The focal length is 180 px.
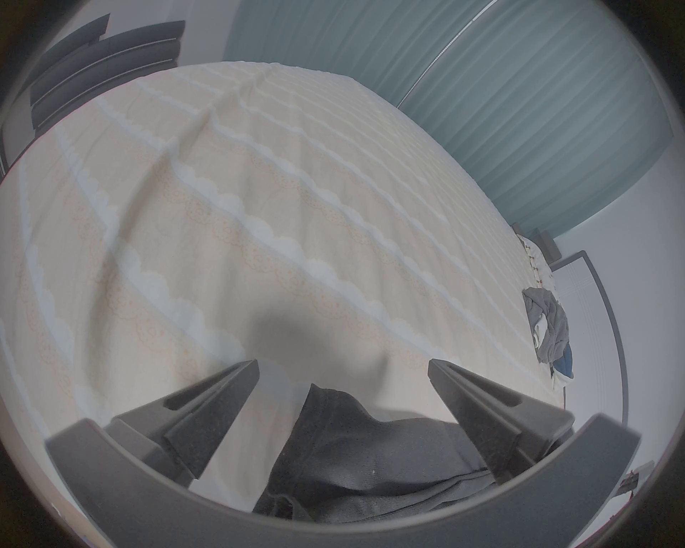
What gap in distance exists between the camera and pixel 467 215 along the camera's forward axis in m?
0.399

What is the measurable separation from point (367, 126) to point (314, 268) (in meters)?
0.386

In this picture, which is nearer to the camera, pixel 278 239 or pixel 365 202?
pixel 278 239

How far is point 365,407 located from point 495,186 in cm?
167.3

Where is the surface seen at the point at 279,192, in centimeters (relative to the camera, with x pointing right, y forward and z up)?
(-5.4, 14.9, 7.1)

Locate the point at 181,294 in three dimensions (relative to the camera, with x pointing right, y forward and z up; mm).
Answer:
(-92, 85, -12)

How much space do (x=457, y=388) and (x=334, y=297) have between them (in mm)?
95

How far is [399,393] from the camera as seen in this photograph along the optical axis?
0.126 meters

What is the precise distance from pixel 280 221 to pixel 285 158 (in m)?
0.089

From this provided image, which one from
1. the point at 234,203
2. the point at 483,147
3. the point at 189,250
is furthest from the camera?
the point at 483,147

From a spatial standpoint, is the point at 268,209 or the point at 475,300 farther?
the point at 475,300

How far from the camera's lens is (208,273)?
0.098 metres

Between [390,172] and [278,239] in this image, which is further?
[390,172]

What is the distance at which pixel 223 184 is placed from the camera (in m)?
0.125

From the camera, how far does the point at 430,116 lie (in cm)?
91.8

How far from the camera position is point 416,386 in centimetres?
13.6

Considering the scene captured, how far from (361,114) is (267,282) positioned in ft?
1.586

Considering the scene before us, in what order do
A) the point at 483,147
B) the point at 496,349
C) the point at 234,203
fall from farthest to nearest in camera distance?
the point at 483,147 → the point at 496,349 → the point at 234,203

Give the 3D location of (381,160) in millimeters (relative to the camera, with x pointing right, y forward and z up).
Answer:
(67, 275, 190)

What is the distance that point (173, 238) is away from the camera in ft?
0.306

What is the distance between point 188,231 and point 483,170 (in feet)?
5.349

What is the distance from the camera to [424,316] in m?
0.172

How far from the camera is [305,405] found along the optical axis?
0.092 meters
